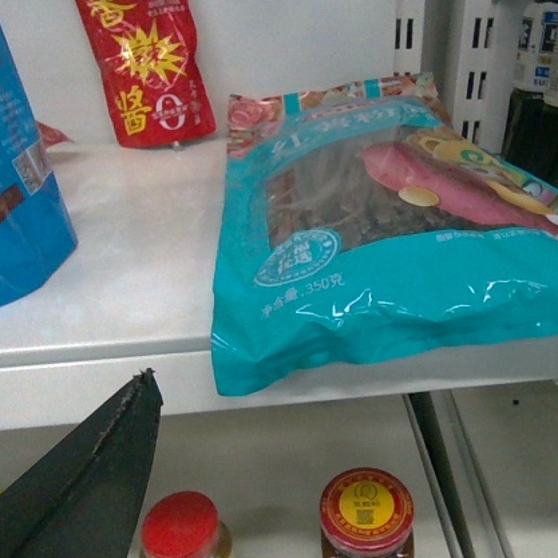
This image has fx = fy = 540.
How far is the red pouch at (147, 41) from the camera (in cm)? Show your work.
Physical size ≈ 9.2 cm
Edges: (95, 57), (194, 27)
Size in pixels = √((194 − 95)² + (57 − 27)²) = 103 px
Depth = focal length × physical size / size in pixels = 540 × 9.2 / 103 = 48.2 cm
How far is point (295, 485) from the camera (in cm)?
53.9
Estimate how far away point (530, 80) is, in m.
0.48
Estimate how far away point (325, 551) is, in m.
0.39
